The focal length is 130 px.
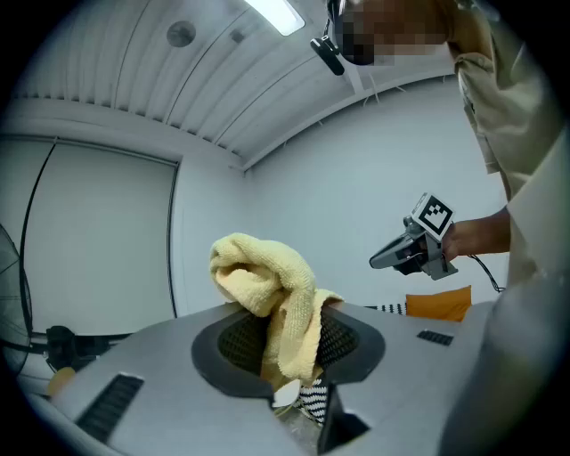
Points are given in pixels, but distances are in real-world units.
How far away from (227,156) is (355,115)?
6.166ft

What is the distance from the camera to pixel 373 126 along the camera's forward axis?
1063 mm

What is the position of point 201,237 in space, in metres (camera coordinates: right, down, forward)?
(-0.968, 0.108, 1.420)

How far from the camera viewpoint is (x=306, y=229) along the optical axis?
4.901 feet

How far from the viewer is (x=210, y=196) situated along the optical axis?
159.5 centimetres

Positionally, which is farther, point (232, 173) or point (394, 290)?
point (232, 173)

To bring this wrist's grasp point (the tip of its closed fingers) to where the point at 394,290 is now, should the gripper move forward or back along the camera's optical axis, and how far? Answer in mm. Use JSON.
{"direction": "forward", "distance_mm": 800}

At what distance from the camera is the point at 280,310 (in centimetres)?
8.5

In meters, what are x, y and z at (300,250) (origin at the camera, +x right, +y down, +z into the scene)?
(0.181, 0.260, 1.516)

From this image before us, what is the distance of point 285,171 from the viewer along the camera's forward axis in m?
1.727

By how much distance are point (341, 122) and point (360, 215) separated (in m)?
1.141

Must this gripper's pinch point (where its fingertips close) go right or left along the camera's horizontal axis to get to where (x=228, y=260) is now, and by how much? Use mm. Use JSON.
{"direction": "left", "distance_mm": 47}

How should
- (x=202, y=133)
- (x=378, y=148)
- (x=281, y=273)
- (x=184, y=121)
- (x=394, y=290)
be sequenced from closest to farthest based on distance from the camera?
(x=281, y=273) → (x=394, y=290) → (x=378, y=148) → (x=184, y=121) → (x=202, y=133)

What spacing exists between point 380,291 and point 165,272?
2154 millimetres

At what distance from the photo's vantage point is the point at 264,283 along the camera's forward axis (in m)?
0.085

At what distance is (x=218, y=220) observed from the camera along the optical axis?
163.0cm

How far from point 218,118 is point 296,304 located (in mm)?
2146

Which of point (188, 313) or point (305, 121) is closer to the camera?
point (188, 313)

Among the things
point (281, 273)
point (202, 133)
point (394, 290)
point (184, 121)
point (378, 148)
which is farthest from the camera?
point (202, 133)

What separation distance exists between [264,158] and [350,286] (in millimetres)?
2101

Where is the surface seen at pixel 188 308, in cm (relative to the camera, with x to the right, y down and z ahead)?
(-102.7, 86.0, 112.3)

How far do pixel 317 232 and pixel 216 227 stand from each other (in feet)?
4.011

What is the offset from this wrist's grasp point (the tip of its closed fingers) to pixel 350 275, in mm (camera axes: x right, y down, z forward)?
(618, 401, 1057)

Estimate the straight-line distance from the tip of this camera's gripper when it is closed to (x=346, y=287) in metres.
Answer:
1.324

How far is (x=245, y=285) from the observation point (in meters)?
0.085

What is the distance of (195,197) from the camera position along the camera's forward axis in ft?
4.709

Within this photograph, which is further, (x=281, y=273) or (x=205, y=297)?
(x=205, y=297)
